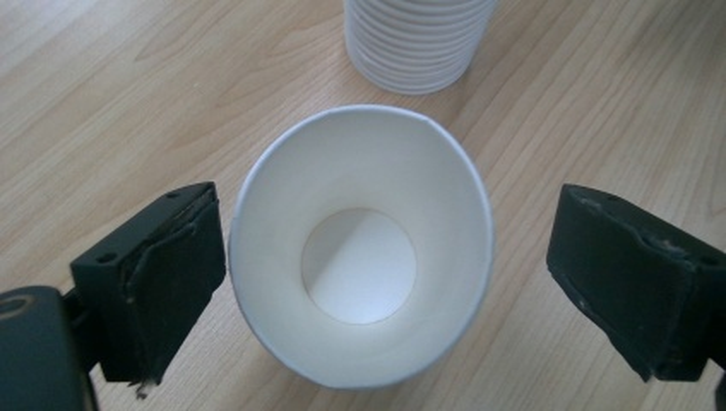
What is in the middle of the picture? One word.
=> Cup
what is distance of the spot at (x=482, y=223) to the camera
Use a full sentence.
=> The photo places the spot at (x=482, y=223) at a depth of 10.2 centimeters.
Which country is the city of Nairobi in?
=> Kenya
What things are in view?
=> A white paper cup, a stack of white cups and two black gripper fingers are seen over a light wood-grain surface.
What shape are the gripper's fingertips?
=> Blocky, with angled faces
